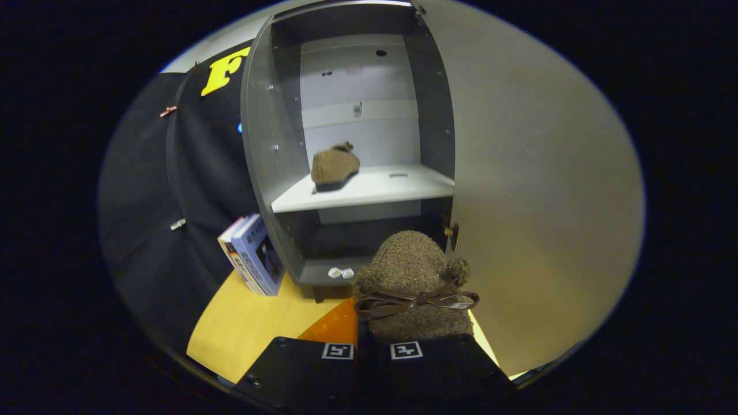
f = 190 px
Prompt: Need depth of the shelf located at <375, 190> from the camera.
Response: About 33.2 cm.

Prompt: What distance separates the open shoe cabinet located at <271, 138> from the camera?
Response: It's roughly 30.1 cm from the lens.

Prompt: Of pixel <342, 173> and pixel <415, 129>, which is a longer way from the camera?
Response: Pixel <415, 129>, I'd say.

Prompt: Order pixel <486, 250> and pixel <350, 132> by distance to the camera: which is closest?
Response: Pixel <486, 250>, by the look of it.

